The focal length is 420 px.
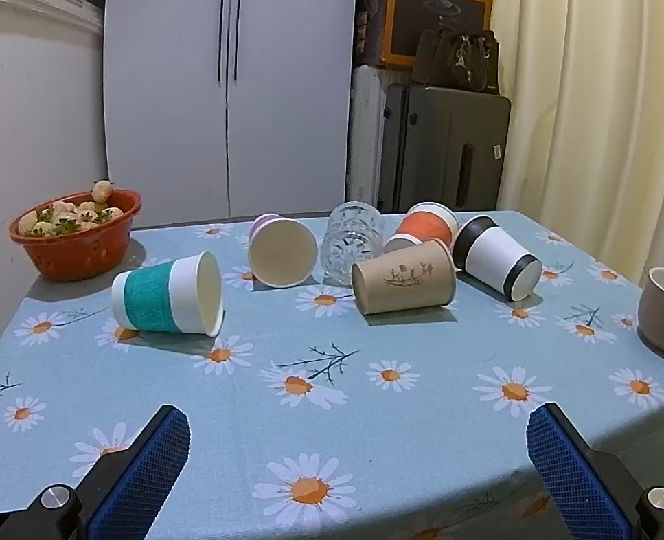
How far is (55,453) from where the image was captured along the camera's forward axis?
23.3cm

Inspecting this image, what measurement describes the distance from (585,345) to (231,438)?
13.53 inches

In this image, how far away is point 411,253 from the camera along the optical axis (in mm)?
408

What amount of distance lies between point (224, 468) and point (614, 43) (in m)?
1.322

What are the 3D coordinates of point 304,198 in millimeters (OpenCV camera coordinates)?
(-121, -310, 1837)

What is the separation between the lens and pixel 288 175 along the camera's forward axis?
1771 millimetres

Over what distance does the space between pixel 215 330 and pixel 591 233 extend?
45.16 inches

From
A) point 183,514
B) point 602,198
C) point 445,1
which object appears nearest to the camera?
point 183,514

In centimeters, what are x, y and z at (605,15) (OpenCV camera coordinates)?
(76.8, -75.3, 86.9)

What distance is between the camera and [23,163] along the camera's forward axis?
0.847 metres

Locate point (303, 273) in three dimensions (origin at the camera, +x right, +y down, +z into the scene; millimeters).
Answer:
(-31, 3, 466)

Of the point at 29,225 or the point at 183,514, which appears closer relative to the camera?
the point at 183,514

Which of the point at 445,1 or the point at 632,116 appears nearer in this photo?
the point at 632,116

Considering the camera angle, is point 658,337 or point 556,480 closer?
point 556,480

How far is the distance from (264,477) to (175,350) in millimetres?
160

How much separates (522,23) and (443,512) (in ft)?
4.907

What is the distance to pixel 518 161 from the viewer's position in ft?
4.373

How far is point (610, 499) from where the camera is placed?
61 mm

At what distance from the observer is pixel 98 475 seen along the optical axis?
0.242ft

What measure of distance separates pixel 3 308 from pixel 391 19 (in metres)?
1.472

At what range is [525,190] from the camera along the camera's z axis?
134.5 cm

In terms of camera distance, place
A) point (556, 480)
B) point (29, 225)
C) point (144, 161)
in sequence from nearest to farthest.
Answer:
point (556, 480), point (29, 225), point (144, 161)

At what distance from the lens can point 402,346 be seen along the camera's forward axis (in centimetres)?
37.0
